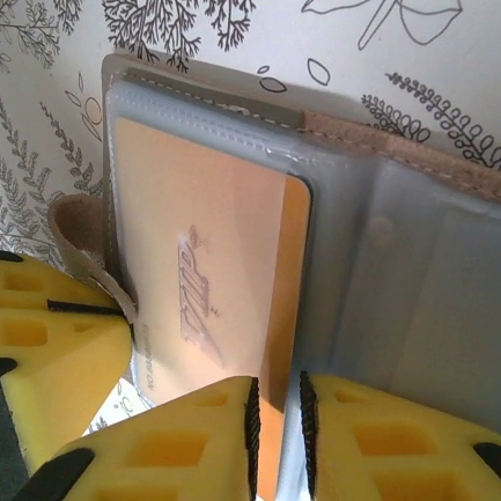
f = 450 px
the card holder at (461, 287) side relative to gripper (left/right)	Right
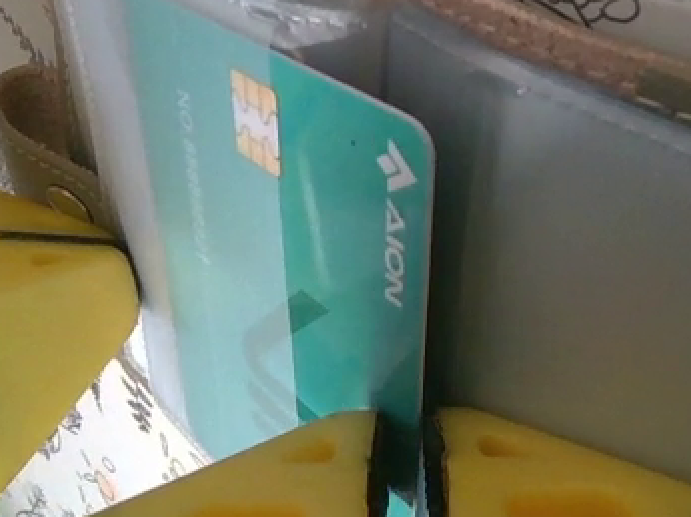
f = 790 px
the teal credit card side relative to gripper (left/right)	Left
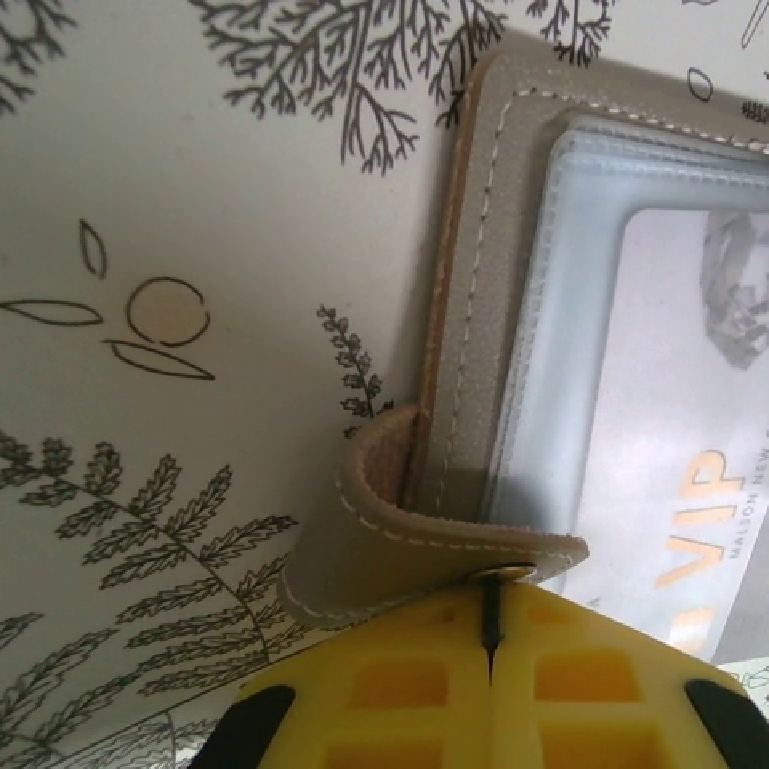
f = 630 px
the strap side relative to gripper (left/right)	Left
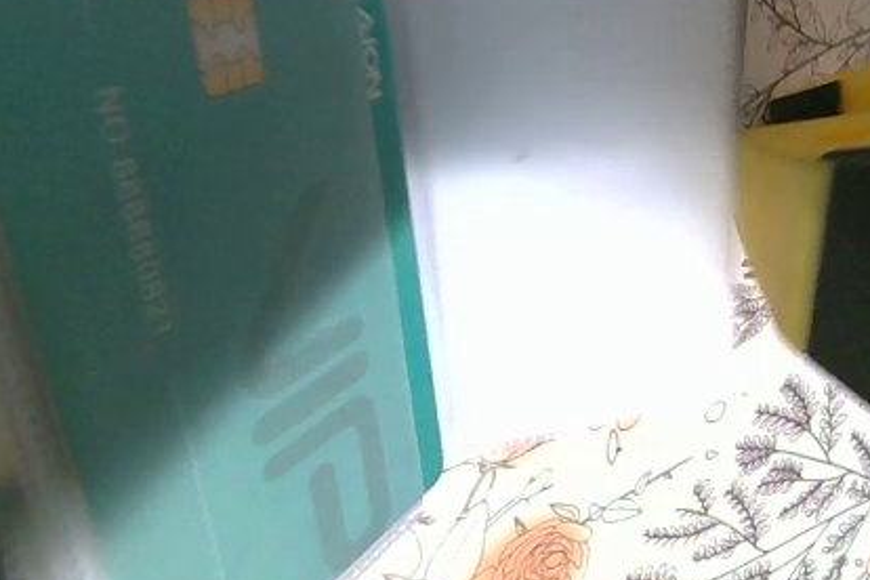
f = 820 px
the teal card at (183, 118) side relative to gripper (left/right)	Left
